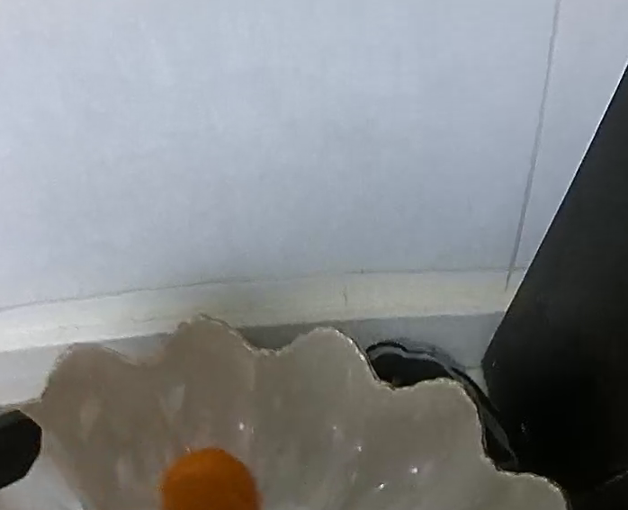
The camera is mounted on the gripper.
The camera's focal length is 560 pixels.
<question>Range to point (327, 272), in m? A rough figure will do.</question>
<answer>Approximately 0.31 meters</answer>
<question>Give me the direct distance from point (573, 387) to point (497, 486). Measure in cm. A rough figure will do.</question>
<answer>Approximately 5 centimeters</answer>
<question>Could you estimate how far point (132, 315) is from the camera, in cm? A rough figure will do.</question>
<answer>Approximately 31 centimeters</answer>
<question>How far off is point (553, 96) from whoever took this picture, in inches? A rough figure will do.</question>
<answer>Approximately 10 inches</answer>
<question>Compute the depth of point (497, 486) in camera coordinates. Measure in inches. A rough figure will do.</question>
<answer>Approximately 8 inches</answer>
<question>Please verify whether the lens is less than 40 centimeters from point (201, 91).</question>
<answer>Yes</answer>
